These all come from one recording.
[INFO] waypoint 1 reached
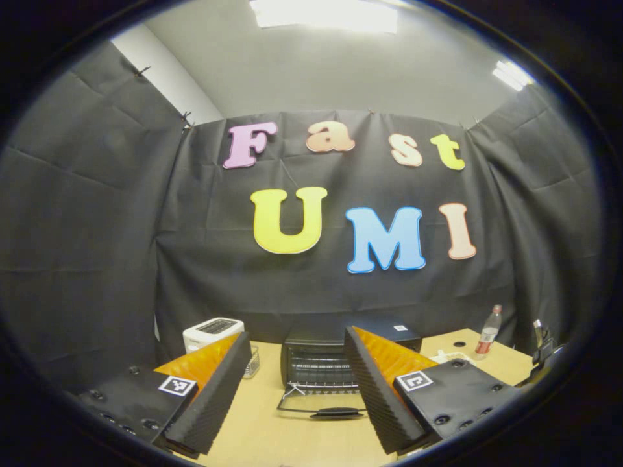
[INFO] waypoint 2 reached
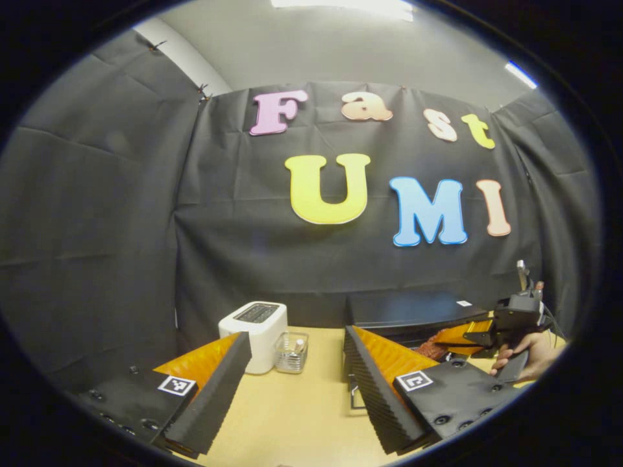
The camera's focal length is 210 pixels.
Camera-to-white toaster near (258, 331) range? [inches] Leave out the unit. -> 16.5
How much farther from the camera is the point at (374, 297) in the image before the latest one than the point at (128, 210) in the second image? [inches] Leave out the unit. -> 12.2
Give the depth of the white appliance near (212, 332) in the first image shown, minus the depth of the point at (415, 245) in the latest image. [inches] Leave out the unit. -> -10.1
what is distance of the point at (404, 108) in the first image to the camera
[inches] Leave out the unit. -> 72.0
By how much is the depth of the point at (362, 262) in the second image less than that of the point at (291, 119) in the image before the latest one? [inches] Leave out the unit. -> 14.3
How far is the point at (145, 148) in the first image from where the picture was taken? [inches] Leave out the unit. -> 30.2
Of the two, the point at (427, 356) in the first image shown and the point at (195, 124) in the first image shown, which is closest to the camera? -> point at (427, 356) in the first image shown
